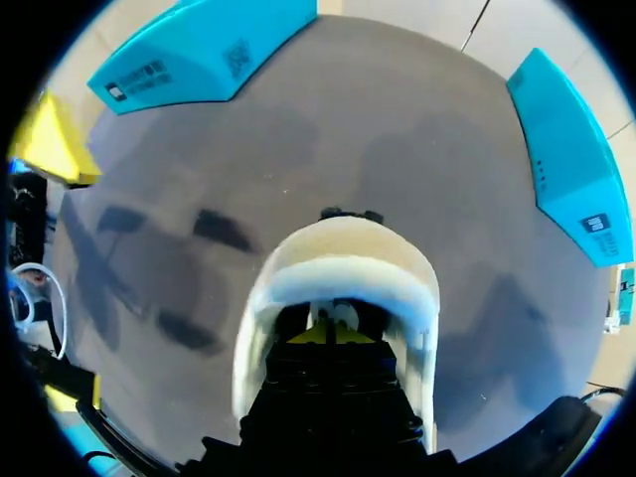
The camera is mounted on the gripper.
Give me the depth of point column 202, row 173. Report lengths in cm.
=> The camera is 16.8 cm from point column 202, row 173.
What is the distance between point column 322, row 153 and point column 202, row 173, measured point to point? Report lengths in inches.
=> Roughly 4.7 in.
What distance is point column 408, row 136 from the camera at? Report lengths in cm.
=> Depth: 17.7 cm.
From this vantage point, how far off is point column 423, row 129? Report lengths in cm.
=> Point column 423, row 129 sits about 17.9 cm away.
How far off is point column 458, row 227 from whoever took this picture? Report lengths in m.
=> 0.165 m from the camera.
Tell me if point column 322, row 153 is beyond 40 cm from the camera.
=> no
